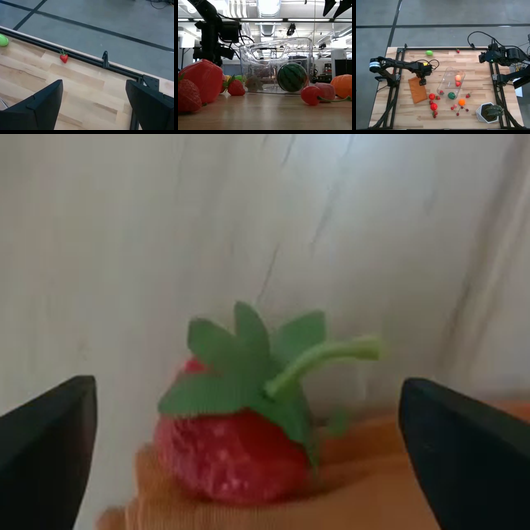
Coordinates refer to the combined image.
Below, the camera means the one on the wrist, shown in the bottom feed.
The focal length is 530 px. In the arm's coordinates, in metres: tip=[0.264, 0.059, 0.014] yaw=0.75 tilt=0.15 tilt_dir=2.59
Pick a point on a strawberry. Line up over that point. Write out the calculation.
Strawberry: at (238, 437)
Spot straight below the gripper: (251, 398)
Offset right in the image ≈ -0.003 m
Offset up in the image ≈ -0.003 m
Image right, in the arm's axes = (cos(yaw), sin(yaw)) = (cos(0.75), sin(0.75)) = (0.732, 0.682)
Image up, in the arm's axes = (-sin(yaw), cos(yaw)) = (-0.682, 0.732)
Move = offset right × image right + offset up × image up = -0.003 × (0.732, 0.682) + (-0.003) × (-0.682, 0.732) = (0.000, -0.004) m
Goal = tip + move = (0.264, 0.059) + (0.000, -0.004) = (0.264, 0.055) m
Distance to move = √(0.000² + (-0.004)²) = 0.004 m
Already lined up (within 0.02 m)? 0.004 < 0.02, so yes
